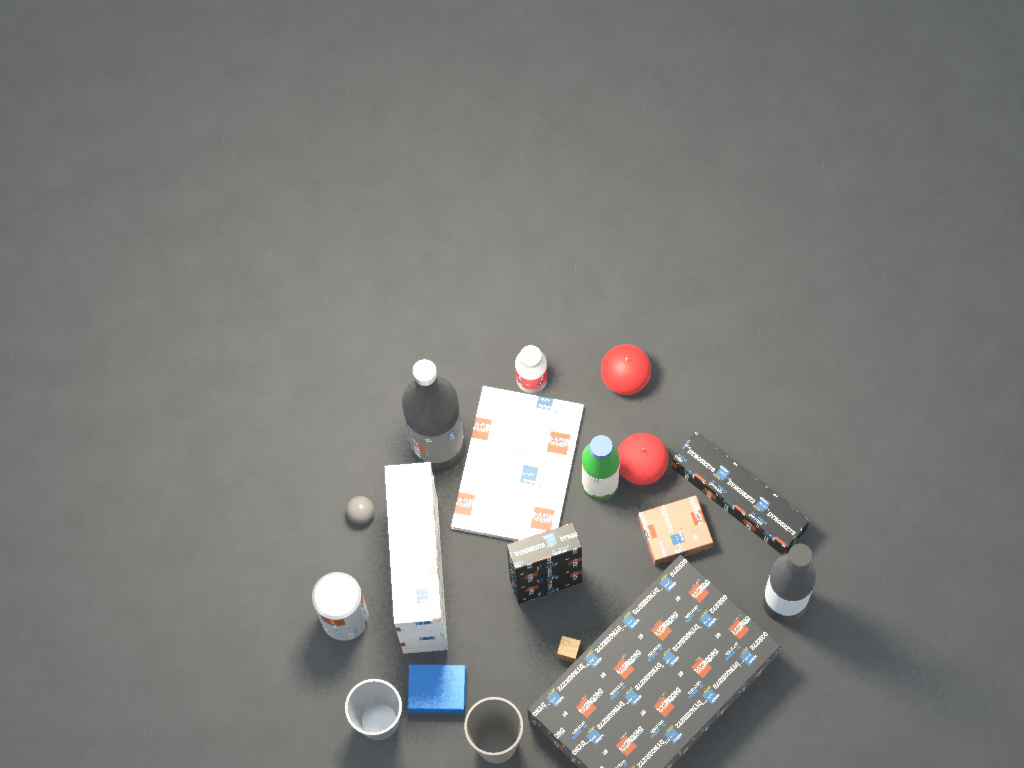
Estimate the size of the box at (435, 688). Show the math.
Real span ≈ 7.8 cm
Edge pixels: (408, 688), (465, 689)
Apparent span = √((465 − 408)² + (689 − 688)²) = 57 px
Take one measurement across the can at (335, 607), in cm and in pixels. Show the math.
Real span ≈ 6.2 cm
Edge pixels: (318, 613), (363, 598)
Apparent span = √((363 − 318)² + (613 − 598)²) = 47 px
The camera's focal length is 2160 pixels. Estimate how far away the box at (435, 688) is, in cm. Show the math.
Distance from the camera = focal length × real span / apparent span = 2160 × 7.8 / 57 = 295.6 cm
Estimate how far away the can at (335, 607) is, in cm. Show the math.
Distance from the camera = focal length × real span / apparent span = 2160 × 6.2 / 47 = 284.9 cm
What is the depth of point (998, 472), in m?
3.06
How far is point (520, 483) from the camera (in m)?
3.06
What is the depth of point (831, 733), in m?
2.93
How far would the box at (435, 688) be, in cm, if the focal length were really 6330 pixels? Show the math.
Distance from the camera = focal length × real span / apparent span = 6330 × 7.8 / 57 = 866.2 cm
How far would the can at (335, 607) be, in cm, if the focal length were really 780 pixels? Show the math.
Distance from the camera = focal length × real span / apparent span = 780 × 6.2 / 47 = 102.9 cm
